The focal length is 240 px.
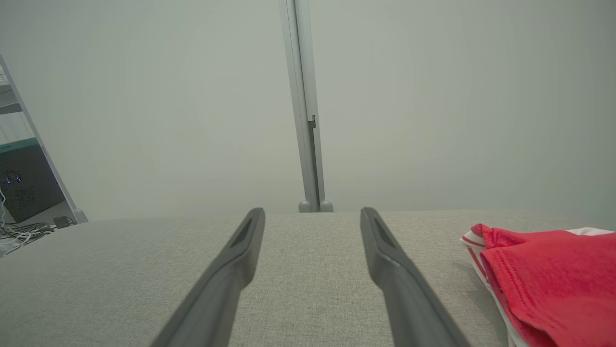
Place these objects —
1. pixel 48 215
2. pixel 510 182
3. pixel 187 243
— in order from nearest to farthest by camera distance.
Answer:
1. pixel 187 243
2. pixel 510 182
3. pixel 48 215

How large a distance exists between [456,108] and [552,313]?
21.70 inches

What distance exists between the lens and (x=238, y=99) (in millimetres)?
665

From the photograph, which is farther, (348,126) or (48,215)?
(48,215)

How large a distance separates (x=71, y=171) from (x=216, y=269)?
1176 mm

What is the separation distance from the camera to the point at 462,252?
0.928 ft

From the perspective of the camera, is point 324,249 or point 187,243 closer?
point 324,249

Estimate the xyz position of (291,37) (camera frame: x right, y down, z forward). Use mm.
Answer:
(-39, -387, 586)

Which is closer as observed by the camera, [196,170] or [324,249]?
[324,249]

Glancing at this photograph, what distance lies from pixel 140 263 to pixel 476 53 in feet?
2.541

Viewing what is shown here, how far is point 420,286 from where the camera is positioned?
0.069 m

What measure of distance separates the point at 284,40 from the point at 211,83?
0.770 ft

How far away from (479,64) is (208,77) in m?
0.686

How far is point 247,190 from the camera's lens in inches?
30.63

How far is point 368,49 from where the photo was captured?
1.854ft

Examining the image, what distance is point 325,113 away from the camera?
0.642 metres

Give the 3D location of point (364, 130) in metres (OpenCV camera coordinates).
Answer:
(0.153, -0.168, 0.641)

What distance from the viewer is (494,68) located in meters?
0.532

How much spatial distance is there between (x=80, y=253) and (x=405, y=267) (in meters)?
0.515

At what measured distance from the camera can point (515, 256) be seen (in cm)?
19.2

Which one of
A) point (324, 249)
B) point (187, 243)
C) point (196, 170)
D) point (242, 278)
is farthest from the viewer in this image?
point (196, 170)

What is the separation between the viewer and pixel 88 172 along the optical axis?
0.855 meters

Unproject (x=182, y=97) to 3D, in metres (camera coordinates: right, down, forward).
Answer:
(-0.366, -0.279, 0.687)
